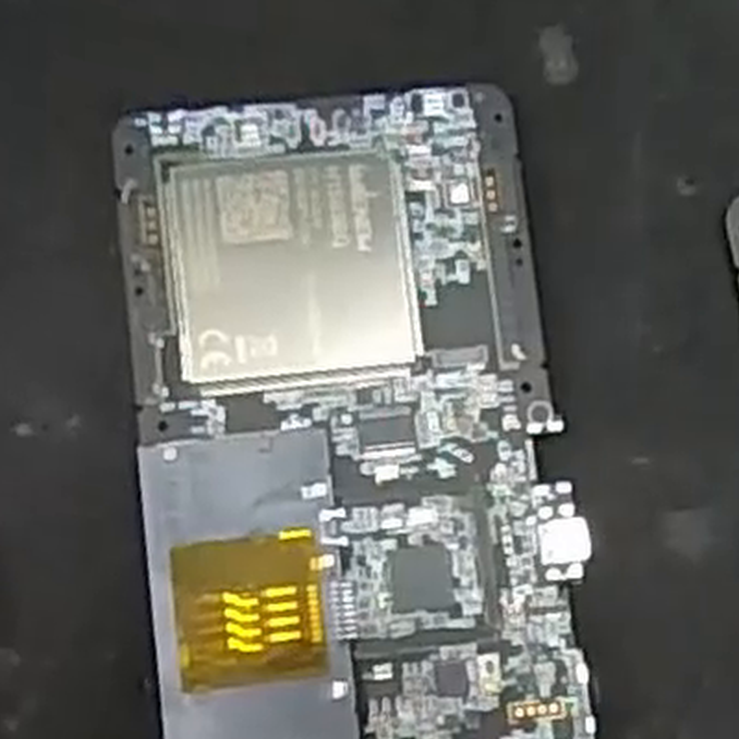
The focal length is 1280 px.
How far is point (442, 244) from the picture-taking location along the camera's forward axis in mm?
236

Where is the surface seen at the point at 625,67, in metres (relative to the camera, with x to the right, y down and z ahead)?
(0.048, -0.057, 0.246)

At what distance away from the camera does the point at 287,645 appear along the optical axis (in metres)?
0.217

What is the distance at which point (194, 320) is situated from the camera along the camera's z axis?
23.1 centimetres

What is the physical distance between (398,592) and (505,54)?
0.336 ft

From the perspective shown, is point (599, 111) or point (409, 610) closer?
point (409, 610)

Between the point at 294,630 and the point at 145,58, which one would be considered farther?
the point at 145,58

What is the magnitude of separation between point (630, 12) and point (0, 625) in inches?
6.35

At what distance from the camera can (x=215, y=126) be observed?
0.790 feet

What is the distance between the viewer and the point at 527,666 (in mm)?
218

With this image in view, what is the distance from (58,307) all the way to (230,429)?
4.0 centimetres

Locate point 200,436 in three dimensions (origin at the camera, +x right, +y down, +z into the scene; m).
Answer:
(-0.029, 0.012, 0.227)

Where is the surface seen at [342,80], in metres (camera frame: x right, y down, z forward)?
(-0.004, -0.052, 0.244)

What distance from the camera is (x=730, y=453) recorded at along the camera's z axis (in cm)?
23.3

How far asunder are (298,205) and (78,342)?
0.046m

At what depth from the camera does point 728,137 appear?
0.244 m

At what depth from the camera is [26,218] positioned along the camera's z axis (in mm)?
242

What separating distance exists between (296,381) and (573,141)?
0.069m

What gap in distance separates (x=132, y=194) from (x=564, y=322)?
80 millimetres

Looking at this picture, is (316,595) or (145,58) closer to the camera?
(316,595)

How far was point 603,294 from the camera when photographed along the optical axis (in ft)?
0.775
